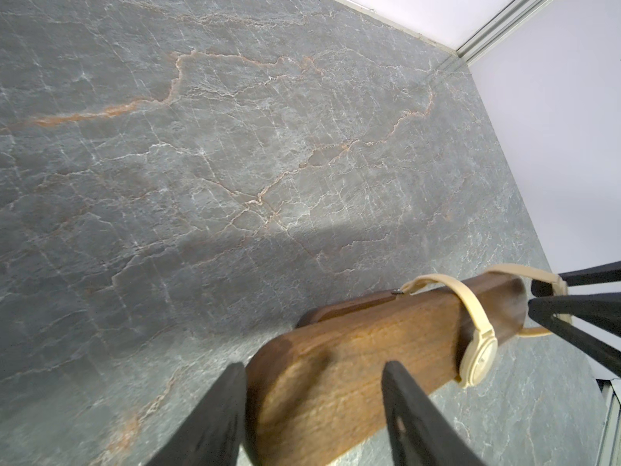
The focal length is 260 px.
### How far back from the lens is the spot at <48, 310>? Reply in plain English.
The spot at <48, 310> sits about 13.0 centimeters away.

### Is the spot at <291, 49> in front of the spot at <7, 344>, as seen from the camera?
No.

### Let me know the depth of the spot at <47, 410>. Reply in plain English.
I'd estimate 12.2 centimeters.

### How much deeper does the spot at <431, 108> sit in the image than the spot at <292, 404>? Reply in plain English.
Approximately 32.2 centimeters.

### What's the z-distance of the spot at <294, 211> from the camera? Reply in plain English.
22.5 centimeters, roughly.

